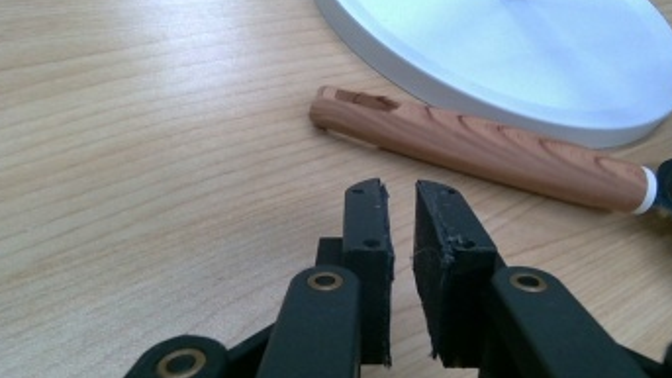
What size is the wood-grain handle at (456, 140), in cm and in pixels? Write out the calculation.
True size ≈ 12.1 cm
Edge pixels: (314, 101), (654, 196)
Size in pixels = sqrt((654 - 314)^2 + (196 - 101)^2) = 353 px
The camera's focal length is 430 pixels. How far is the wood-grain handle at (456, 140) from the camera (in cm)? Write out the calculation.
Distance = focal length * true size / size in pixels = 430 * 12.1 / 353 = 14.7 cm
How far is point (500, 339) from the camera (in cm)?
7.1
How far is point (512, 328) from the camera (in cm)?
6.4
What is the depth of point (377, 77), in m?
0.17
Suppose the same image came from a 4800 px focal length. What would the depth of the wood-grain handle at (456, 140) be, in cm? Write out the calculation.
Distance = focal length * true size / size in pixels = 4800 * 12.1 / 353 = 164.5 cm
